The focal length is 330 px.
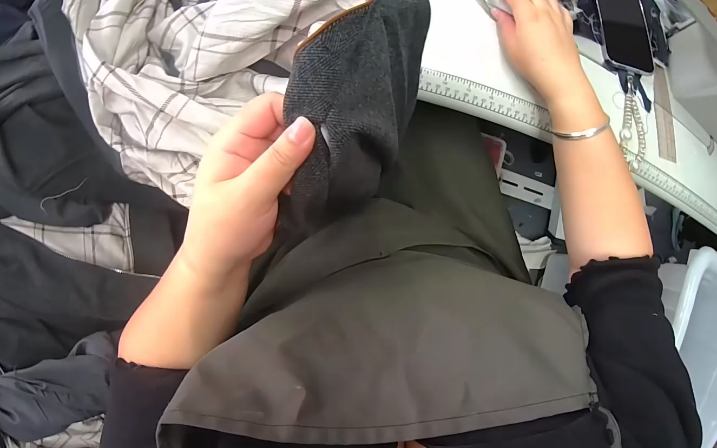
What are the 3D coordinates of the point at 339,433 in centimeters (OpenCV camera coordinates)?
(-1.0, 11.4, 15.6)

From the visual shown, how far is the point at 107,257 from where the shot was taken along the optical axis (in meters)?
0.309

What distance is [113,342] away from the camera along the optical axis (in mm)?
265

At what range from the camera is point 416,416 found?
0.167 metres

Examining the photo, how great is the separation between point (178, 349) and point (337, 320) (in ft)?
0.449

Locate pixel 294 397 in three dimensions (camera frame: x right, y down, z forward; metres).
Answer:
(-0.035, 0.097, 0.166)

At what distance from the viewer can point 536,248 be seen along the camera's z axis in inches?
39.16

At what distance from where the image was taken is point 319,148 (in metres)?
0.183

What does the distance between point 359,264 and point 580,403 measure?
0.795 ft

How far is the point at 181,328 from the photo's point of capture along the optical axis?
218 millimetres

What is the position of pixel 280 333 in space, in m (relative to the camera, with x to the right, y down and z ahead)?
(-0.048, 0.068, 0.197)

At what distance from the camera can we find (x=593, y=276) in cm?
26.6

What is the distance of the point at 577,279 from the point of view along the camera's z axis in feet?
0.900

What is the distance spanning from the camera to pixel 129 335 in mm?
243

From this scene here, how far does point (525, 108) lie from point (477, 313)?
0.232 m
